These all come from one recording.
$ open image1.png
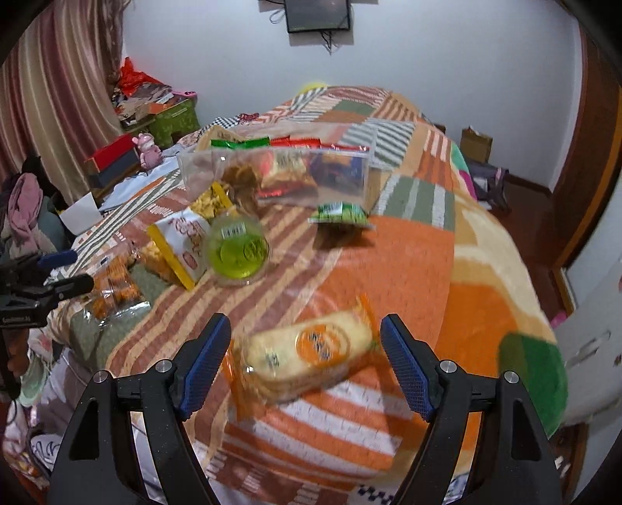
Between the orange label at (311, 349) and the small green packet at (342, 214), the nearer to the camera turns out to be the orange label.
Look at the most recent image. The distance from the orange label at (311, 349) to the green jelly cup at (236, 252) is 100 millimeters.
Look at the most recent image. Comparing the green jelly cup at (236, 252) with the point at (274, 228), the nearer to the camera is the green jelly cup at (236, 252).
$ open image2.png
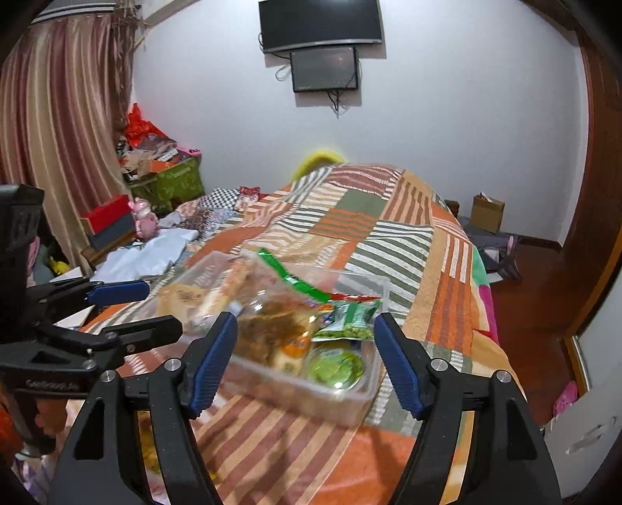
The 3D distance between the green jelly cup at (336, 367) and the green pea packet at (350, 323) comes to 43 millimeters.
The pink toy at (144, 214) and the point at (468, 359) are 1233 millimeters apart.
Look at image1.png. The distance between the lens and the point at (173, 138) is 1159 millimeters.
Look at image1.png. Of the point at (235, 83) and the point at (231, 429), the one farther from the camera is the point at (235, 83).
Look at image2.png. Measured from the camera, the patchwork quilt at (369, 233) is 451 millimeters away.
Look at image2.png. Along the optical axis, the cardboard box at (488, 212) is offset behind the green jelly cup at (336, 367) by 867 millimeters.
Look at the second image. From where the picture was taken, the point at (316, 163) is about 1490 millimeters away.
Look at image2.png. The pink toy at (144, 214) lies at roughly 938 millimeters from the camera.
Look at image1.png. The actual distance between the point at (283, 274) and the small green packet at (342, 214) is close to 72 millimeters.
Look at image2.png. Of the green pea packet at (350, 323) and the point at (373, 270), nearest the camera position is the green pea packet at (350, 323).
